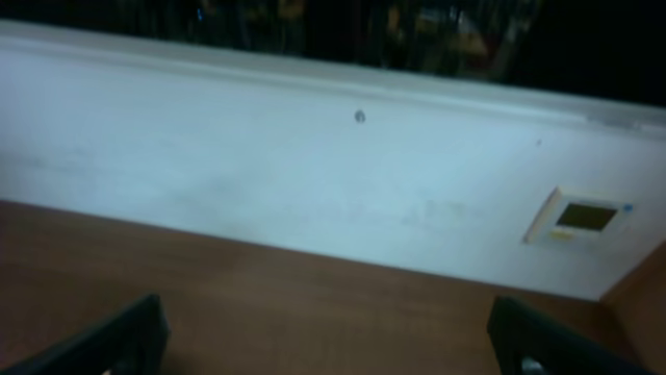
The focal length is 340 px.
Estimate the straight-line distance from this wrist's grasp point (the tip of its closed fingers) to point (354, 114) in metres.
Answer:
0.46

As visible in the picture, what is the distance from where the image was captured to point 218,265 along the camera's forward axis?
0.69 m

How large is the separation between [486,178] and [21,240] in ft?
3.01

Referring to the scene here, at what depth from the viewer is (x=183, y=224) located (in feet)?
2.44

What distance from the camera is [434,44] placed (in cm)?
54.9

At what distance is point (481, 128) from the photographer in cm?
51.8

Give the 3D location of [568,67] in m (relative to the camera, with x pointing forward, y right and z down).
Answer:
(0.532, 0.380, -0.189)

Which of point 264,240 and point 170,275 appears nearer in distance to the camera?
point 170,275

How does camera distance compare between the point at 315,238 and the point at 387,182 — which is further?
the point at 315,238

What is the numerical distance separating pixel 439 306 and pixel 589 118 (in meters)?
0.41

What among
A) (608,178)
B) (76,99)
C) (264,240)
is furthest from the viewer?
(264,240)

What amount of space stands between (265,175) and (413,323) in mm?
389

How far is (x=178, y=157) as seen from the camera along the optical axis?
0.64 m

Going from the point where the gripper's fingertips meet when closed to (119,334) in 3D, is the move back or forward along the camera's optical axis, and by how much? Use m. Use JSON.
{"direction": "back", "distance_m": 0.022}

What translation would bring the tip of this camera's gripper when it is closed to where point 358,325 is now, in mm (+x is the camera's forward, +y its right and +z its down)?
(516, 52, 217)

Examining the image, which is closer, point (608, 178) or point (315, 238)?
point (608, 178)

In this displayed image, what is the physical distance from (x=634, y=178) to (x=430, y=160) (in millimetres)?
318

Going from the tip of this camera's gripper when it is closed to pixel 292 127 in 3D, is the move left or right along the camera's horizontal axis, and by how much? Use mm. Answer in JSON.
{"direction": "left", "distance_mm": 61}

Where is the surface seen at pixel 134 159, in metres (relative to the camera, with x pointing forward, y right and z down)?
(0.654, -0.380, -0.051)

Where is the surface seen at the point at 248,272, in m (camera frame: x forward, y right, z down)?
(0.679, -0.165, 0.173)

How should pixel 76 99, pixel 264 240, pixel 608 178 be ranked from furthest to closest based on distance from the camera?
pixel 264 240, pixel 76 99, pixel 608 178

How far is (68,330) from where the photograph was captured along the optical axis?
552 mm

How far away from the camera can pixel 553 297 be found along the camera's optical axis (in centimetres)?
70.4

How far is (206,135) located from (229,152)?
4.8cm

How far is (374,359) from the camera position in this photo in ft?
1.85

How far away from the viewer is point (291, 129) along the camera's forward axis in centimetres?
56.6
